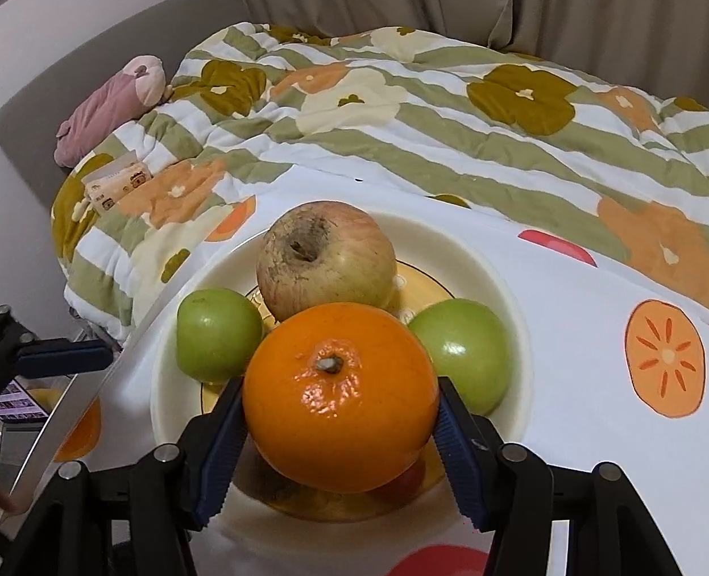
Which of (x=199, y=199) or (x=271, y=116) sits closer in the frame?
(x=199, y=199)

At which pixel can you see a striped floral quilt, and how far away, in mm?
(450, 104), 651 mm

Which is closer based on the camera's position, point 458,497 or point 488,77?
point 458,497

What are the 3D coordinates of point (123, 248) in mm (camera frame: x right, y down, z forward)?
(-445, -80, 565)

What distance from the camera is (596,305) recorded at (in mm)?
185

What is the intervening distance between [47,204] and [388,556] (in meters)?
1.26

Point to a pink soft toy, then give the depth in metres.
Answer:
(108, 104), 0.651 metres

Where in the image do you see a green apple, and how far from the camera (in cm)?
(218, 334), 15.9 cm

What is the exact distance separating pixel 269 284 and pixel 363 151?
52.0 cm

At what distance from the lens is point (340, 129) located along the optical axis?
65.6 cm

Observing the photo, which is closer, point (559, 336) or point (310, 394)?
point (310, 394)

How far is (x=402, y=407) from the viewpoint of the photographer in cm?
8.6

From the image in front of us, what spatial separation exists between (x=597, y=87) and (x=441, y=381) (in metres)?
1.06

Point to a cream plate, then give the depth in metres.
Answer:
[447, 264], 0.193 metres

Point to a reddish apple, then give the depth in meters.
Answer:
(325,260), 0.153 meters

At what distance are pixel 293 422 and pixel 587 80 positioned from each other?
3.753 feet

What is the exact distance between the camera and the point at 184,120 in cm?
71.7

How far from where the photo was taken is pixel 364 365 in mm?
87

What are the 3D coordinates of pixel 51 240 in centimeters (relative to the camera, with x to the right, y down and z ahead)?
(-100.5, -16.7, 82.6)

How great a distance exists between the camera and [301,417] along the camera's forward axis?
0.271 ft

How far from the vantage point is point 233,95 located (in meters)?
0.79

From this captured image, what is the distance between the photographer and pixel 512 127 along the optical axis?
60.0 cm
